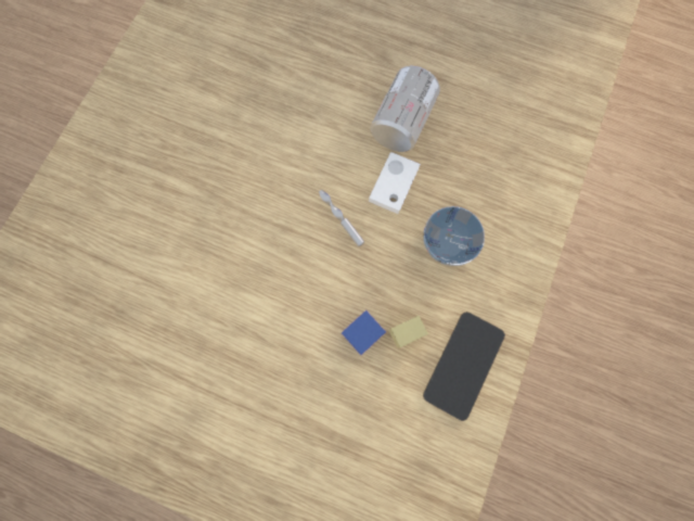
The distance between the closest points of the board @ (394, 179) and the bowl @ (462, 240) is 4.8 cm.
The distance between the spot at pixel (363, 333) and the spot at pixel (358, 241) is 13.9 cm.
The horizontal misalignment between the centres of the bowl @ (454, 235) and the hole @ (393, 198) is 10.7 cm.
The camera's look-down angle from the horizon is 77 deg.
